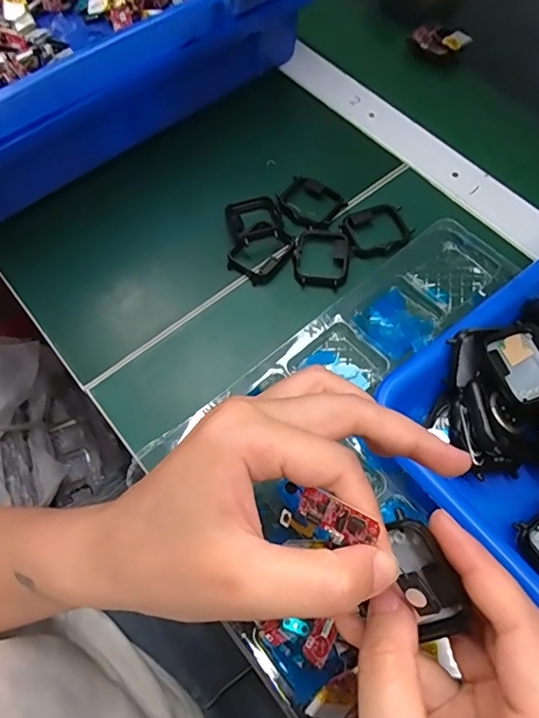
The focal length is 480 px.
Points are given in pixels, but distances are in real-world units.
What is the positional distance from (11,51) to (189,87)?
125 mm

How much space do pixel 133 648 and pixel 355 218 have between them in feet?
1.196

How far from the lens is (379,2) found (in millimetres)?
1262

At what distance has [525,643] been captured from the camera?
14.0cm

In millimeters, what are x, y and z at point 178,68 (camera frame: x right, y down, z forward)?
(-66, -212, 358)

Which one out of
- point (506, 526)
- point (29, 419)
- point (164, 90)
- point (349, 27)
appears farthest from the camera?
point (349, 27)

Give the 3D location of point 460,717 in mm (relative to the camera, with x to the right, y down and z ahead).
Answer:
(68, 128, 168)

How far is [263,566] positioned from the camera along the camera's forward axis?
147 millimetres

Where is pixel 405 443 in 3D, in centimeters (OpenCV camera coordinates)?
(5.1, 3.2, 17.9)

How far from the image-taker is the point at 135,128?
38.1 centimetres

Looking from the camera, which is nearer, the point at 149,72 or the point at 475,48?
the point at 149,72

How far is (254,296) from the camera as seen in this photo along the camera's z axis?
334 millimetres

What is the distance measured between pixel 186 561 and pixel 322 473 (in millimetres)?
52

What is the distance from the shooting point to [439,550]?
0.167 metres

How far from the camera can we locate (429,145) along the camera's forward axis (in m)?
0.377

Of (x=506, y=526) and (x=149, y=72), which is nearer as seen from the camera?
(x=506, y=526)

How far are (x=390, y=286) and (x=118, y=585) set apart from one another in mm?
247

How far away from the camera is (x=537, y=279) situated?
28.8 cm

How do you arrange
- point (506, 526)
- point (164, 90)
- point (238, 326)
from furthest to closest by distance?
point (164, 90), point (238, 326), point (506, 526)

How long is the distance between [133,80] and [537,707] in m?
0.395

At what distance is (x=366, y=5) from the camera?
4.117 feet

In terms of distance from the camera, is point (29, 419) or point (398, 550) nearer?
point (398, 550)
